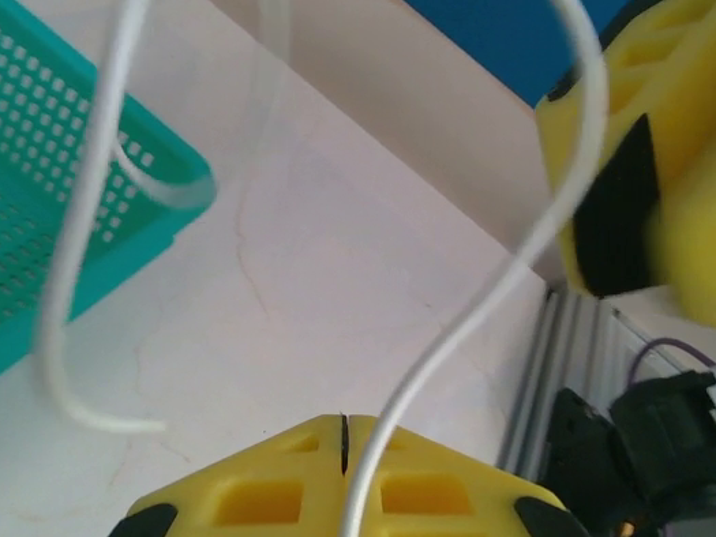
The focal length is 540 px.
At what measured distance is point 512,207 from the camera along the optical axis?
700 millimetres

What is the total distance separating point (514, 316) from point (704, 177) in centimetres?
53.5

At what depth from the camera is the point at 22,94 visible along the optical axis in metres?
0.330

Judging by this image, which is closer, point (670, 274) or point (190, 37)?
point (670, 274)

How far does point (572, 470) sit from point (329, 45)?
22.05 inches

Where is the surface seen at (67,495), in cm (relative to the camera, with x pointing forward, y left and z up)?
(27.6, 15.1, -11.8)

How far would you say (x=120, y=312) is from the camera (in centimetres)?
34.9

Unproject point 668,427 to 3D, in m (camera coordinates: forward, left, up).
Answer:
(0.377, -0.212, -0.108)

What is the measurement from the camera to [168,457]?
1.031 ft

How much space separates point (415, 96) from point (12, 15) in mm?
468

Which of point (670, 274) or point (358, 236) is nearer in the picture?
point (670, 274)

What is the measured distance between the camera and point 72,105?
1.061ft

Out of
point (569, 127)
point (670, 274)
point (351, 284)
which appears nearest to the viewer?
point (670, 274)

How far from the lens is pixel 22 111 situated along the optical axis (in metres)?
0.335

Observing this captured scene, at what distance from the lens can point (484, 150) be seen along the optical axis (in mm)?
676

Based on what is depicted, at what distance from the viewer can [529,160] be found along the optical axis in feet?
2.162

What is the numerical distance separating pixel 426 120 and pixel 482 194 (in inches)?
4.77

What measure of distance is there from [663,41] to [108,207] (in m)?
0.333

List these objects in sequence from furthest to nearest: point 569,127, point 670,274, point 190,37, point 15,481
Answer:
point 190,37
point 15,481
point 569,127
point 670,274

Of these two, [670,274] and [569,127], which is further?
[569,127]

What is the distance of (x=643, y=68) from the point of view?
0.089m

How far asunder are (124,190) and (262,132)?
0.230m

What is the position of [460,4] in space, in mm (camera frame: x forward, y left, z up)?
(602, -117, 302)
